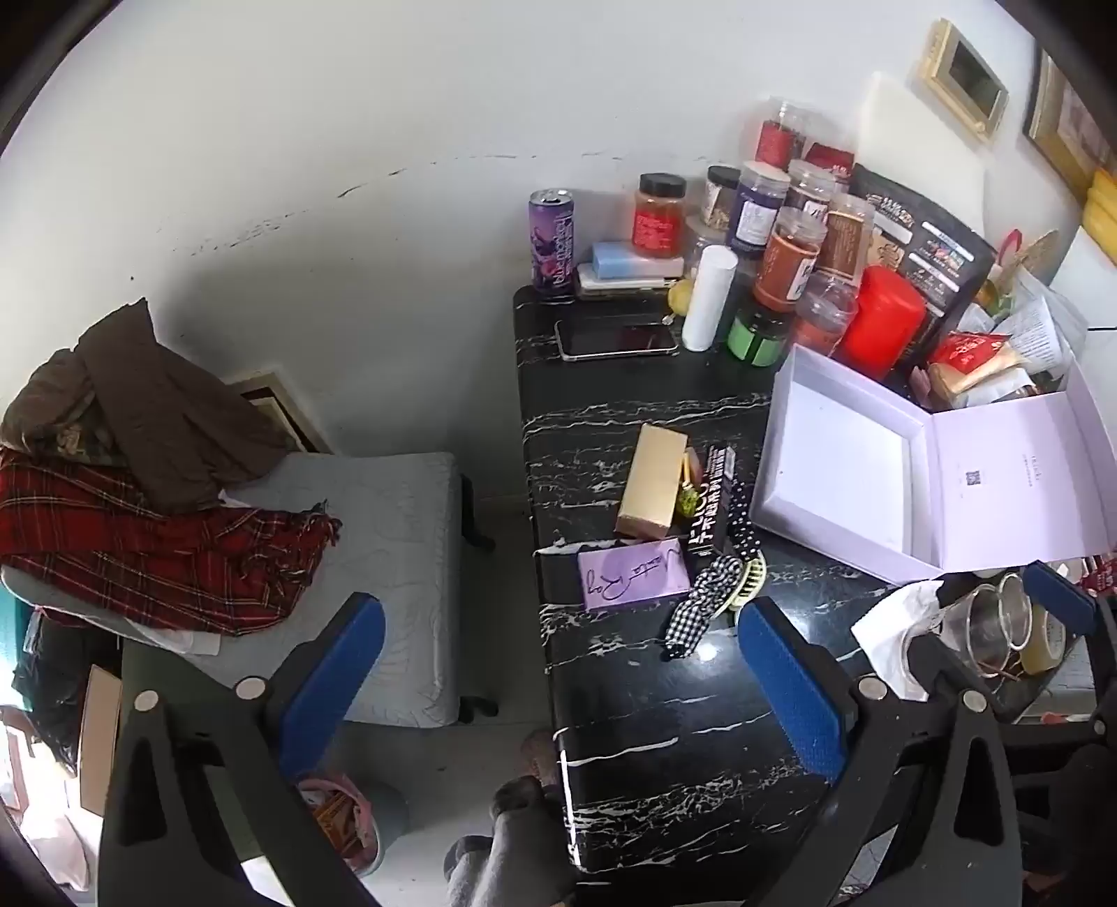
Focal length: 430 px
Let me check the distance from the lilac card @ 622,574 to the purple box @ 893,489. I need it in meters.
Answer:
0.360
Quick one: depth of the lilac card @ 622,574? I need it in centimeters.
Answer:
34.9
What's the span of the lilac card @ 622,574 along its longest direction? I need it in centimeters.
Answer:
8.9
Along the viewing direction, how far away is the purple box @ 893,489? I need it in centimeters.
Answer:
39.8
